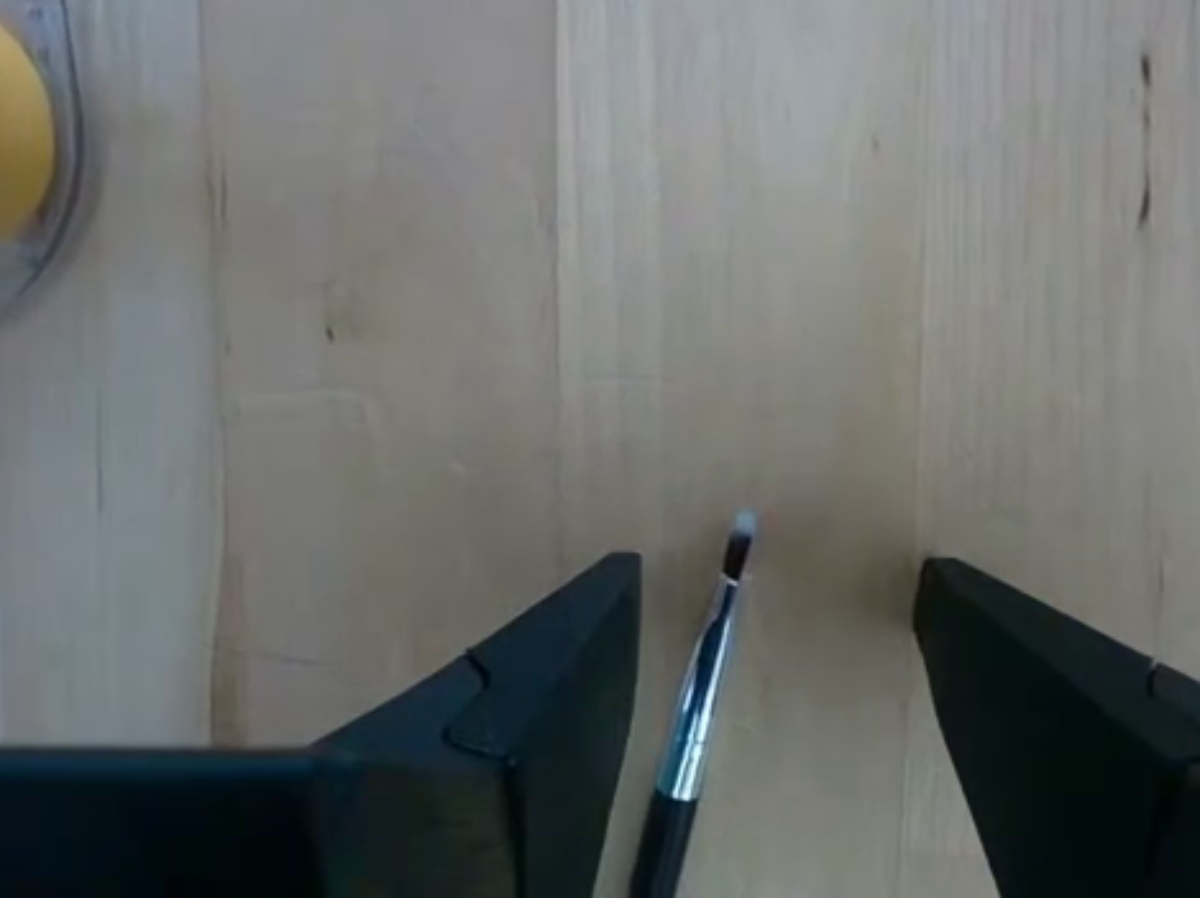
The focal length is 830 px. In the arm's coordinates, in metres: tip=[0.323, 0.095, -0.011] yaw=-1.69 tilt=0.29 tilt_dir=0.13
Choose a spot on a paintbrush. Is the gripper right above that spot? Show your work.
Paintbrush: at (702, 694)
Where the gripper would land: (780, 588)
Gap right in the picture ≈ -0.010 m
Gap up in the picture ≈ -0.015 m
Picture right, in the arm's axes = (cos(yaw), sin(yaw)) = (cos(-1.69), sin(-1.69)) = (-0.119, -0.993)
Picture up, in the arm's axes = (-sin(yaw), cos(yaw)) = (0.993, -0.119)
Move = gap right · picture right + gap up · picture up = -0.010 · (-0.119, -0.993) + (-0.015) · (0.993, -0.119) = (-0.014, 0.012) m
Goal = tip + move = (0.323, 0.095) + (-0.014, 0.012) = (0.309, 0.107) m
Distance to move = √((-0.014)² + 0.012²) = 0.018 m
Lined up (within 0.02 m)? 0.018 < 0.02, so yes
